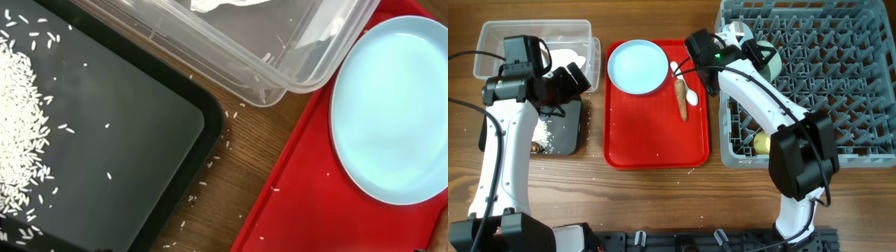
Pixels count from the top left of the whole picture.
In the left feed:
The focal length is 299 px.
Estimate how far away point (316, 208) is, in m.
0.30
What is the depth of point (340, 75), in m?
0.28
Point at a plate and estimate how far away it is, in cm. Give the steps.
Location: (403, 110)
Edge pixels: (406, 15), (406, 204)
Size in pixels = 204 - 15 = 189 px
Real size ~ 18.6 cm
Depth = focal length * real size / size in pixels = 299 * 18.6 / 189 = 29.4 cm
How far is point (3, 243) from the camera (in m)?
0.22
